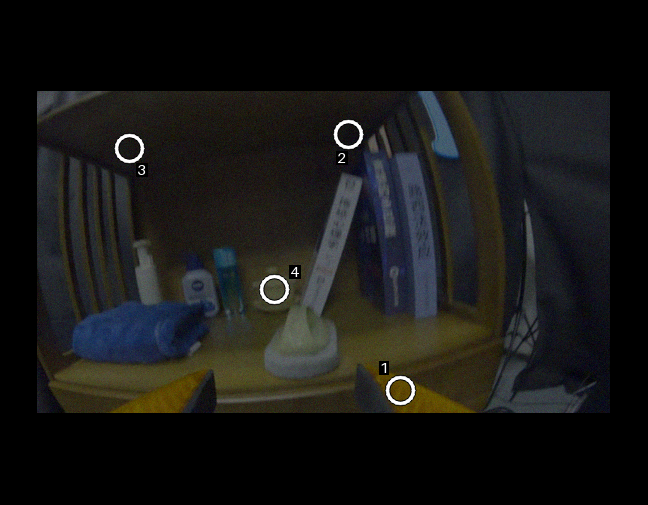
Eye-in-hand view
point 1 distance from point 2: 529 millimeters
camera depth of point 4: 449 millimeters
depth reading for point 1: 111 millimeters
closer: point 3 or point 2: Point 3
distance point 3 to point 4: 384 millimeters
